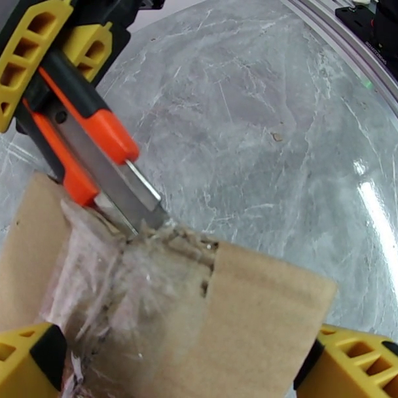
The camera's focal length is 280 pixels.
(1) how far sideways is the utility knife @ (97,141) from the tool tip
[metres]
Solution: left: 0.029 metres
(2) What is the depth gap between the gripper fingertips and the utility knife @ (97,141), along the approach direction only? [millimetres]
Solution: 28 millimetres
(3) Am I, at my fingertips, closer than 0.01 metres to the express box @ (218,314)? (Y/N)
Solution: N
